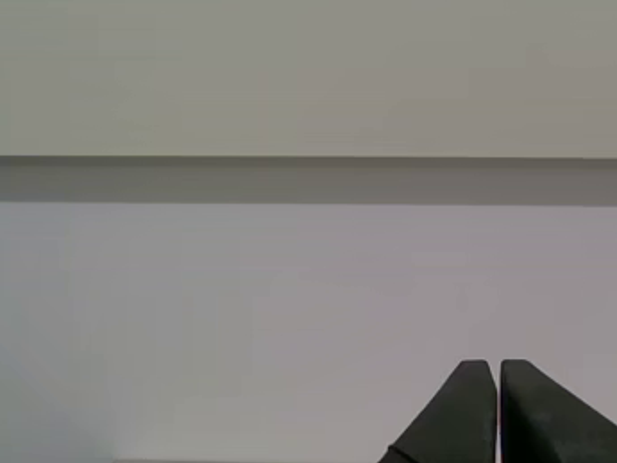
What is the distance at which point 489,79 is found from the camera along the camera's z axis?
0.459 metres

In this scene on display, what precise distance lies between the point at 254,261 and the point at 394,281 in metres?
0.109

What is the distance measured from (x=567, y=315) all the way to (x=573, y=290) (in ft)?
0.071

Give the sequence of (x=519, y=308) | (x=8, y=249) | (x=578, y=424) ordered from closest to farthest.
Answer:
(x=578, y=424) → (x=519, y=308) → (x=8, y=249)

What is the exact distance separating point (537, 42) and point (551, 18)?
0.054ft

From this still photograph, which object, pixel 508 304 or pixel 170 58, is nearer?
pixel 170 58

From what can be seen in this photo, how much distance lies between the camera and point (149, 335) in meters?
0.597

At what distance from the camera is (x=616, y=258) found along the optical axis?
51.7 centimetres

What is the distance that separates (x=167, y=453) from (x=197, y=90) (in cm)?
32.1

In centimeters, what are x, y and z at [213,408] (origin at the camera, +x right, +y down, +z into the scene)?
(-7.9, 15.0, 60.8)

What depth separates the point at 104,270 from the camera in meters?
0.586

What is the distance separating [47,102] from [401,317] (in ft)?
0.968

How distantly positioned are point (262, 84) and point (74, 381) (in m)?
0.308

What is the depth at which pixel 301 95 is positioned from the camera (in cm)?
48.1

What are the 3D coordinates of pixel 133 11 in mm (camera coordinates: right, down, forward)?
(-110, -140, 485)

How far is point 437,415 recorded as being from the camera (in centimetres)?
8.1

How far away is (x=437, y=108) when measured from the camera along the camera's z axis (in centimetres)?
47.0

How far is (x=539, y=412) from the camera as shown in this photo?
8.0cm

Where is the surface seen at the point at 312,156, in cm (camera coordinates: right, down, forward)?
(0.3, -5.1, 49.2)

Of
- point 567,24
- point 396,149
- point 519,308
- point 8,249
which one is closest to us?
point 567,24

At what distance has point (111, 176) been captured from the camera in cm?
56.0

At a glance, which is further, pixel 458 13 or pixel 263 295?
pixel 263 295
